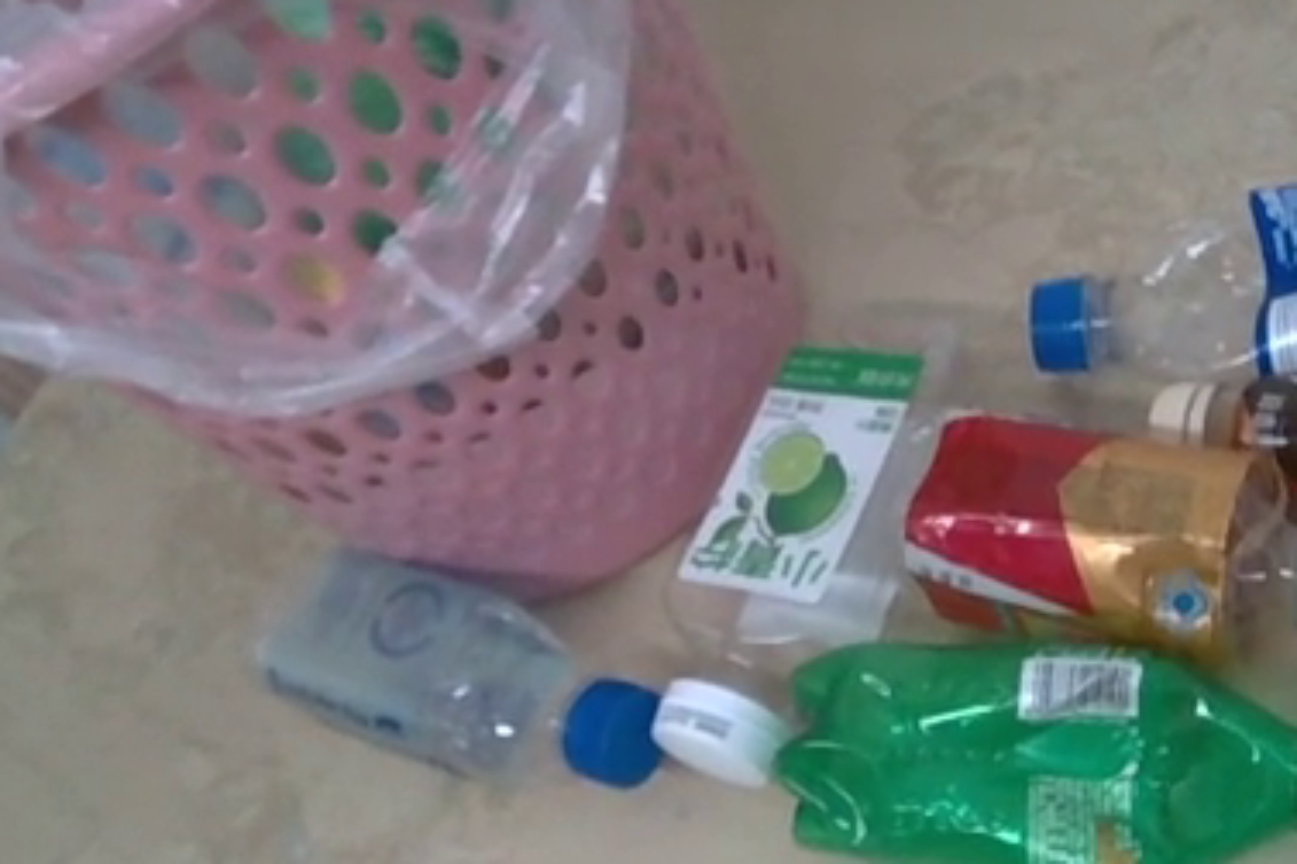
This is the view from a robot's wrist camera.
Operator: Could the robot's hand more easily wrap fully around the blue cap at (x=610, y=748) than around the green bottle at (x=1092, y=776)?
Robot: yes
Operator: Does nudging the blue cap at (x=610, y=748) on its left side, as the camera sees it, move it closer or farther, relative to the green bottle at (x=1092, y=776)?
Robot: closer
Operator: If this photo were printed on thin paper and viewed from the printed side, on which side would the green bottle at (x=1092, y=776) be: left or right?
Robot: right
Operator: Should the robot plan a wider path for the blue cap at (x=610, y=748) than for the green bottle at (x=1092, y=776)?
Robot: no
